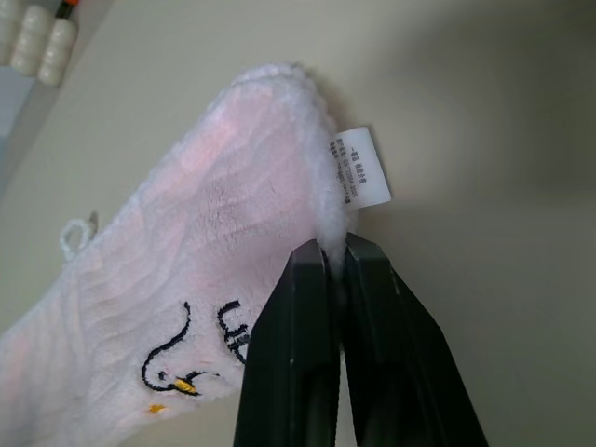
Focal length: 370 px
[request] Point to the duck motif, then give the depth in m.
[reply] (201, 349), 0.12 m
